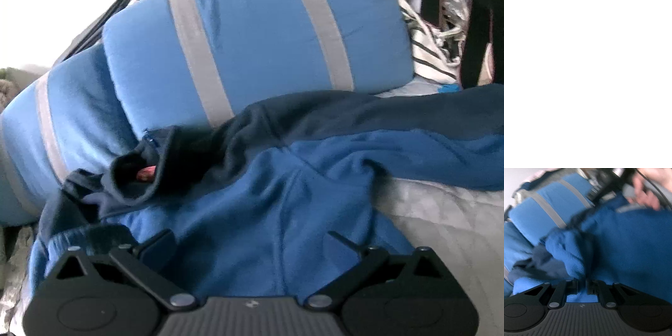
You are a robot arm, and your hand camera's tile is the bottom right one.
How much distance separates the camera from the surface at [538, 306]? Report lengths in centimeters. 5.1 centimeters, roughly.
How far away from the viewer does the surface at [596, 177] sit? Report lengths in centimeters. 56.4 centimeters.
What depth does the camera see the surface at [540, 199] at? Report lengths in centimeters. Around 43.6 centimeters.
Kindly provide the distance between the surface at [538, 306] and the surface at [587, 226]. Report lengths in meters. Best guess: 0.337 meters.
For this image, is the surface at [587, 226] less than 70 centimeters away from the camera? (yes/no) yes
